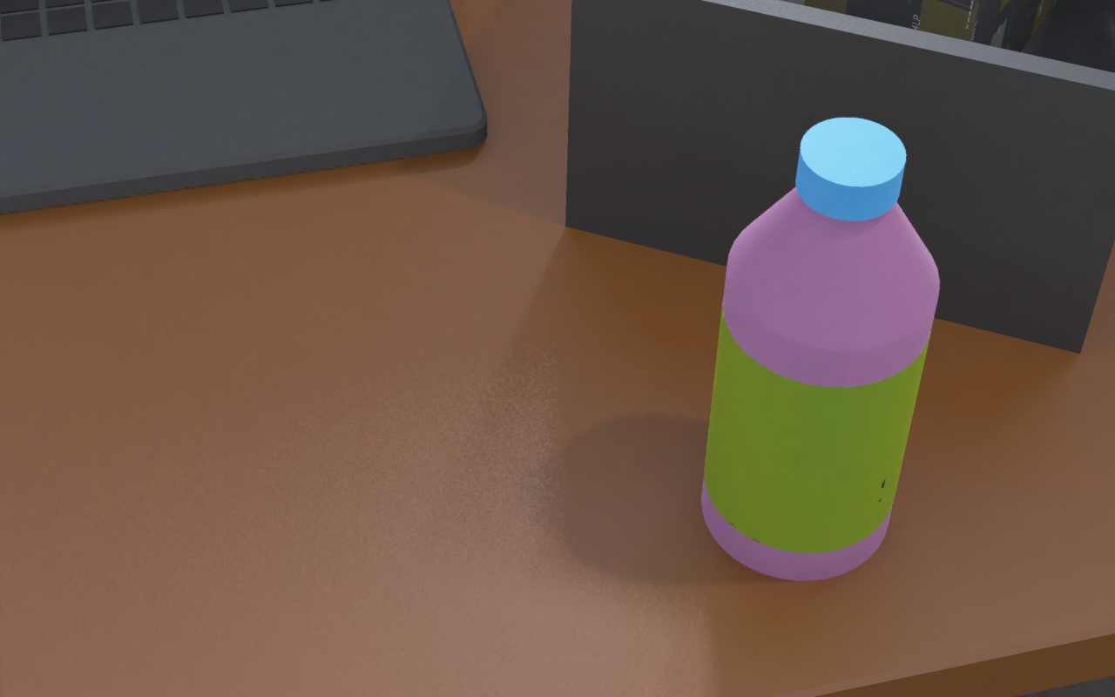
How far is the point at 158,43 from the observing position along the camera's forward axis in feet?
2.728

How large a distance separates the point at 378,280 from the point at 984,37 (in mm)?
256

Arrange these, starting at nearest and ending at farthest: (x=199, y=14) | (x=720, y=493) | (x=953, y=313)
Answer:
(x=720, y=493), (x=953, y=313), (x=199, y=14)

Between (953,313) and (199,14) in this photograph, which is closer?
(953,313)

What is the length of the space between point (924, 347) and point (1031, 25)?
296 millimetres

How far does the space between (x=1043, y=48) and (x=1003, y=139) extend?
0.634 feet

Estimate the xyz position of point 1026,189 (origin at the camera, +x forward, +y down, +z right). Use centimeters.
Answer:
(69.0, -5.5, 16.2)

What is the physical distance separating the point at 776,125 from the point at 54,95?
299 millimetres

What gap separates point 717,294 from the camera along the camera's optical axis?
753mm

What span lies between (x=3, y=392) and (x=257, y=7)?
22.2 cm

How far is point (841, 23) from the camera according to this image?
2.206 ft

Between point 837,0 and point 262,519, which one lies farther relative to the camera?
point 837,0

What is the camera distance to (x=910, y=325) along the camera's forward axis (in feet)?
1.921

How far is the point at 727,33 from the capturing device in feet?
2.251

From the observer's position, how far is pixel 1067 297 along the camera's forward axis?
2.355 feet

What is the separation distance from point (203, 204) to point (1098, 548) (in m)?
0.361

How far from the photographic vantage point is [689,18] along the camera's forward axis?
0.687 meters

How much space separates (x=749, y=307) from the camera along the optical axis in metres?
0.590

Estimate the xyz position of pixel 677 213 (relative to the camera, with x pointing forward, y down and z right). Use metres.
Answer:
(0.752, -0.051, 0.045)

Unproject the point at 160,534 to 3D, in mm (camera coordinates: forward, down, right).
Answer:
(669, 62, -133)

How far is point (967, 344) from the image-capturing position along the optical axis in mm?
737

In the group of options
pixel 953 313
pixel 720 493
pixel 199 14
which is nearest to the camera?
pixel 720 493
